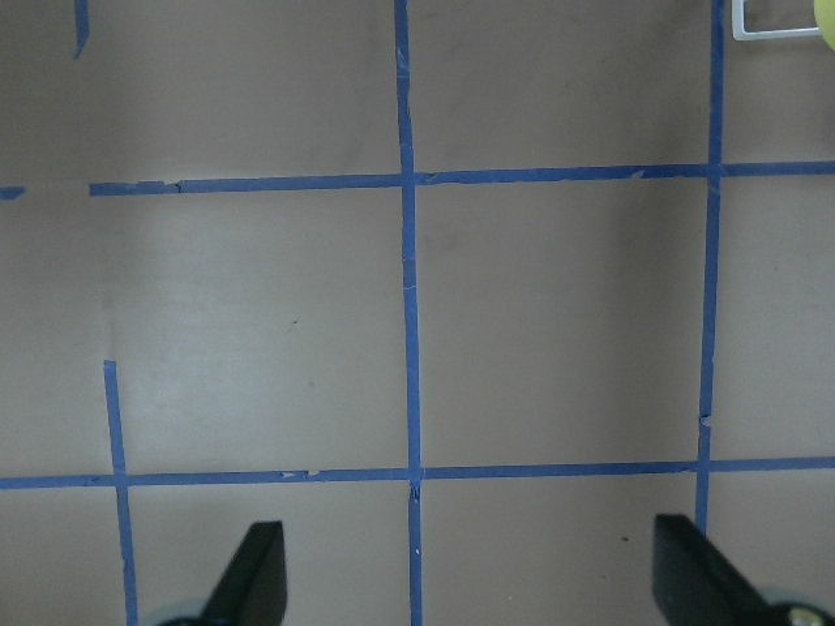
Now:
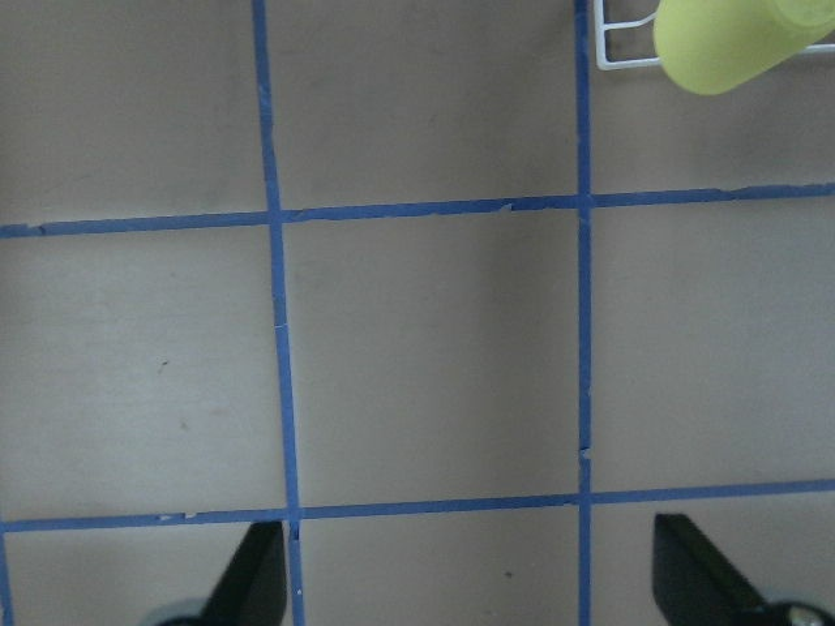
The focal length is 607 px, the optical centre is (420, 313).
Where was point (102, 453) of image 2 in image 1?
[228, 409]
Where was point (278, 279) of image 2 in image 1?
[409, 241]
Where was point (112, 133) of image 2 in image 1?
[253, 94]
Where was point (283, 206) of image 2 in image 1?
[417, 169]
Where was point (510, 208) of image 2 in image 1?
[641, 175]
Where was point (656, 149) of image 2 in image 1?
[788, 119]
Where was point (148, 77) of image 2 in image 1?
[290, 39]
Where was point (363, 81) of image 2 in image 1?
[502, 46]
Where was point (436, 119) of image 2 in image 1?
[572, 85]
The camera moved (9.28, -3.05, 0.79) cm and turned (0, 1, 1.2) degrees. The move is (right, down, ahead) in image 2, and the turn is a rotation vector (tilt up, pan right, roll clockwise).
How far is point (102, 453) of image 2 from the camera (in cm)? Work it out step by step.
Match in image 1: (228, 409)
Lens distortion: small
Corrected for the turn = (228, 409) rotated by (0, -1, -1.2) degrees = (218, 414)
Parallax in x = 218 - 102 = 116 px
Pixels from centre = 218 - 420 = -202 px
Depth = (focal length * move right - pixels from centre * move ahead) / parallax = (607 * 9.28 - (-202) * 0.79) / 116 = (5632.96 - (-159.58)) / 116 = 5792.54 / 116 = 49.9 cm
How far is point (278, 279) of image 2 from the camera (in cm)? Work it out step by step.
Match in image 1: (409, 241)
Lens distortion: small
Corrected for the turn = (409, 241) rotated by (0, -1, -1.2) degrees = (397, 241)
Parallax in x = 397 - 278 = 119 px
Pixels from centre = 397 - 420 = -23 px
Depth = (focal length * move right - pixels from centre * move ahead) / parallax = (607 * 9.28 - (-23) * 0.79) / 119 = (5632.96 - (-18.17)) / 119 = 5651.13 / 119 = 47.5 cm
